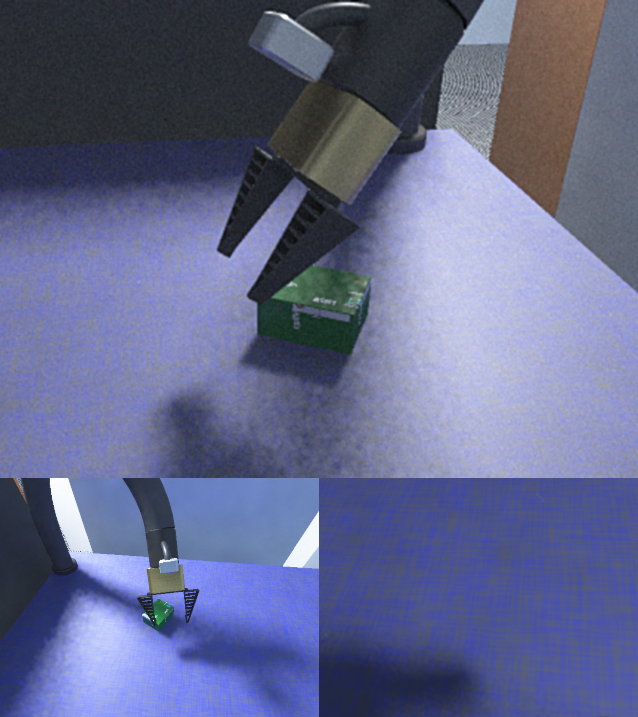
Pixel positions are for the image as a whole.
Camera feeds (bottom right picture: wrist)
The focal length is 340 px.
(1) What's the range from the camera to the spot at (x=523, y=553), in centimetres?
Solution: 28.3 cm.
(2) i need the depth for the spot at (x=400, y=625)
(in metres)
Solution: 0.258 m.
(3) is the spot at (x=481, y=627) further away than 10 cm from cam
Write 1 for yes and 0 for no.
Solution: 1
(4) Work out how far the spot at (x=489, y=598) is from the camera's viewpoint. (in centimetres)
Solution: 26.2 cm.
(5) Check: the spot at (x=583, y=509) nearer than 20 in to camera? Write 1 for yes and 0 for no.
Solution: 1
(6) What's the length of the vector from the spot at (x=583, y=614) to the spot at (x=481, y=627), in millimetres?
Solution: 74 mm.
